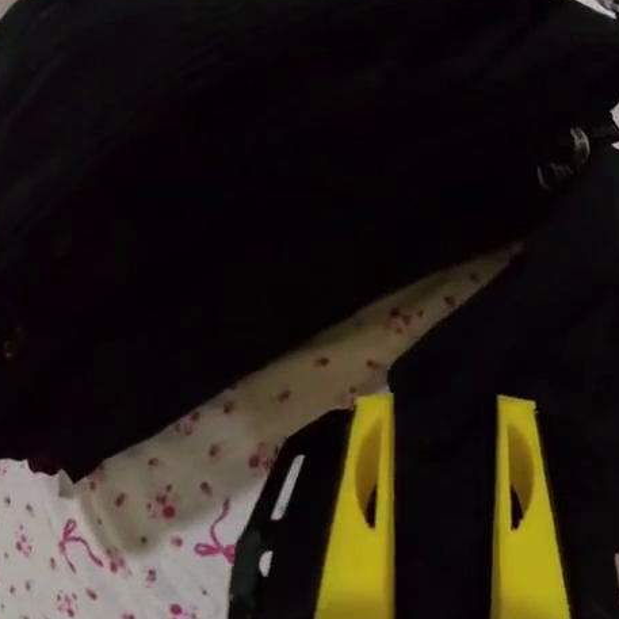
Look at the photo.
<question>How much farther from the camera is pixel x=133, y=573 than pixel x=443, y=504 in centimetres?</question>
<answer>About 3.1 cm</answer>
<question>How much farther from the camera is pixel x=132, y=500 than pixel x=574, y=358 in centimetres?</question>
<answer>About 4.1 cm</answer>
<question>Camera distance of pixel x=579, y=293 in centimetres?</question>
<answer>About 15.6 cm</answer>
